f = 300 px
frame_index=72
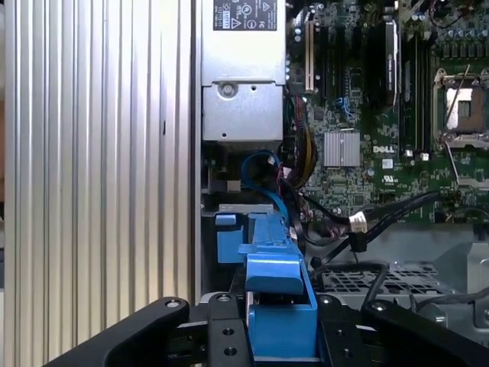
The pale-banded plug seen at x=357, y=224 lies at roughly 258mm from the camera.
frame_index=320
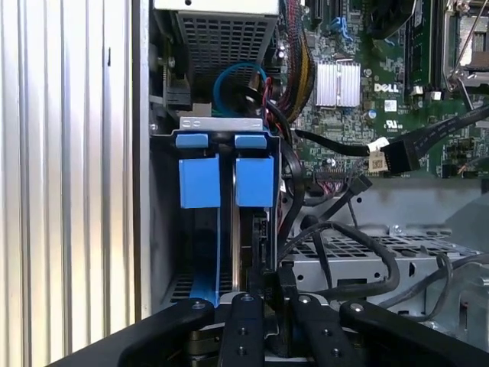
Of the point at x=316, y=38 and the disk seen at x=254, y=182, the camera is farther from the point at x=316, y=38.
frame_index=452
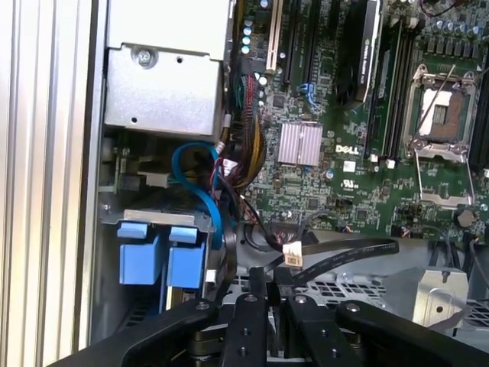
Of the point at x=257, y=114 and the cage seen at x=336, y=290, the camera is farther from the cage seen at x=336, y=290.
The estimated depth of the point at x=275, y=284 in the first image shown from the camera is 110mm.
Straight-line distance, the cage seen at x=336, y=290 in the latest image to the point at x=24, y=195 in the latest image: 358mm.
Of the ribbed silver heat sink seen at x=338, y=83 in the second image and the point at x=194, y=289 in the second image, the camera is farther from the ribbed silver heat sink seen at x=338, y=83 in the second image.
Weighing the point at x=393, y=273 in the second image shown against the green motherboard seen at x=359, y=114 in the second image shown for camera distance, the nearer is the point at x=393, y=273 in the second image shown.
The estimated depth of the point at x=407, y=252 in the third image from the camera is 361mm.
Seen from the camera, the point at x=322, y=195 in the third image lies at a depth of 333mm.
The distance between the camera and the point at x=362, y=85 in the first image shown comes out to 373mm.
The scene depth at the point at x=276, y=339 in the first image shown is 104mm.
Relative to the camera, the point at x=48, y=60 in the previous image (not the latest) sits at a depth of 296mm.
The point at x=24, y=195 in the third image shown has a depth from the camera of 330mm.
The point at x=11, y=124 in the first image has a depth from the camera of 405mm.
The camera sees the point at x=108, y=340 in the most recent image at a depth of 88mm.
